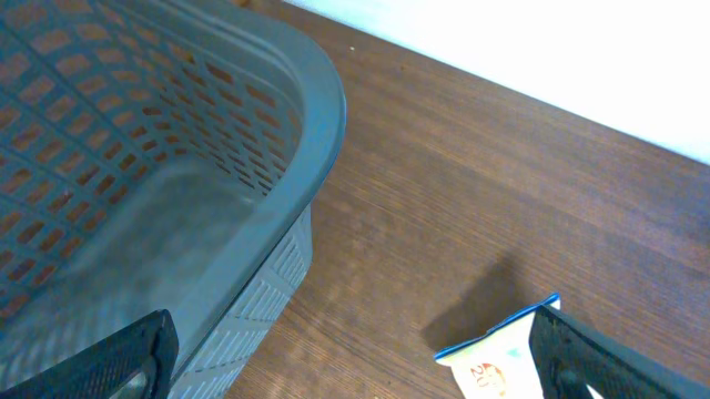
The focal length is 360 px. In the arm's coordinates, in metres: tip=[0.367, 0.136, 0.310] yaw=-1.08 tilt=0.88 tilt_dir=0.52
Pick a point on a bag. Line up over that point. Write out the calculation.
Bag: at (499, 355)
Spot straight below the gripper: (364, 353)
Gap right in the image ≈ 0.135 m
Gap up in the image ≈ -0.002 m
Image right, in the arm's axes = (cos(yaw), sin(yaw)) = (cos(-1.08), sin(-1.08)) = (0.471, -0.882)
Image up, in the arm's axes = (-sin(yaw), cos(yaw)) = (0.882, 0.471)
Move = gap right · image right + gap up · image up = 0.135 · (0.471, -0.882) + (-0.002) · (0.882, 0.471) = (0.062, -0.120) m
Target = tip + move = (0.367, 0.136) + (0.062, -0.120) = (0.429, 0.016) m
Distance to move = √(0.062² + (-0.120)²) = 0.135 m
Lined up before moving (within 0.02 m)? 0.135 ≥ 0.02, so no
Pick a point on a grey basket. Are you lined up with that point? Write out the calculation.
Grey basket: at (168, 166)
Spot straight below the gripper: (364, 353)
Gap right in the image ≈ -0.246 m
Gap up in the image ≈ 0.211 m
Image right, in the arm's axes = (cos(yaw), sin(yaw)) = (cos(-1.08), sin(-1.08)) = (0.471, -0.882)
Image up, in the arm's axes = (-sin(yaw), cos(yaw)) = (0.882, 0.471)
Move = gap right · image right + gap up · image up = -0.246 · (0.471, -0.882) + 0.211 · (0.882, 0.471) = (0.070, 0.316) m
Target = tip + move = (0.367, 0.136) + (0.070, 0.316) = (0.437, 0.452) m
Distance to move = √(0.070² + 0.316²) = 0.324 m
Lined up (within 0.02 m)? 0.324 ≥ 0.02, so no
